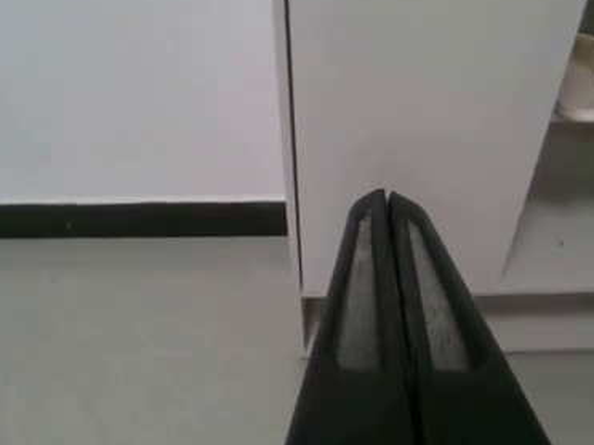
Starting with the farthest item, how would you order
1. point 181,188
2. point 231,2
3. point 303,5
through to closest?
point 181,188
point 231,2
point 303,5

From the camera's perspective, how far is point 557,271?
2.325 ft

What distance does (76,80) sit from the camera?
0.82m

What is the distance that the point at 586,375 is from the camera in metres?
0.75

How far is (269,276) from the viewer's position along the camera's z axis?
2.995 ft

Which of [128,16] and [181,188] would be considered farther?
[181,188]

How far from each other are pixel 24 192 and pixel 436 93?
2.499 feet

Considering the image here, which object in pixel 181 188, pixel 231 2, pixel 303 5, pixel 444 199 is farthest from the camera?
pixel 181 188

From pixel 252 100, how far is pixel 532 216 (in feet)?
1.54

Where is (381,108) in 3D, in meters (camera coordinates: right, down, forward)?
(0.082, -0.109, 0.499)

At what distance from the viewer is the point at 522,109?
0.50 meters

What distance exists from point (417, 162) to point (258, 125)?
14.79 inches

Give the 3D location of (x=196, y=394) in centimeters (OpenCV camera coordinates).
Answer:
(-14.2, 24.6, 76.1)

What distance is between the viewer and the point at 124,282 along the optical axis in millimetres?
924

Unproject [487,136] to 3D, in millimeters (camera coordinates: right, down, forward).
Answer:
(194, -87, 521)

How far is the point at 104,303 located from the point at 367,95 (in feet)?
2.00

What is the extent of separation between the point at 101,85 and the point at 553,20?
0.64 meters

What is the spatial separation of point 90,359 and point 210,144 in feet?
1.25

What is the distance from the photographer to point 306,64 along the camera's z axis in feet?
1.54

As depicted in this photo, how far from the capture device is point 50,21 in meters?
0.76

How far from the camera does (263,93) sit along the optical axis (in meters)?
0.82

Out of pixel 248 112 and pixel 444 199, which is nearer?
pixel 444 199

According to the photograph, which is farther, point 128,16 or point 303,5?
point 128,16
